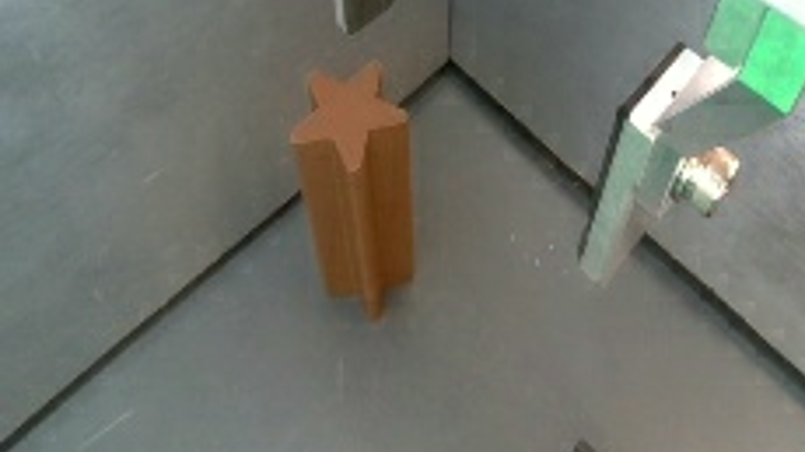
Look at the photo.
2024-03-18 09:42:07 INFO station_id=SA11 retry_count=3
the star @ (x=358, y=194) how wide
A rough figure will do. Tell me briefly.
Around 5 cm across.
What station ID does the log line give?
The station ID in the log line is SA11.
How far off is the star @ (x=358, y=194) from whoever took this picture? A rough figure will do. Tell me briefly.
Looks like 25 cm.
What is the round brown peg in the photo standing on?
It's star-shaped, on a grey surface.
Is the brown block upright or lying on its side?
The brown block is upright.
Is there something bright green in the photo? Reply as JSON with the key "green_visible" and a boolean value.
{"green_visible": true}
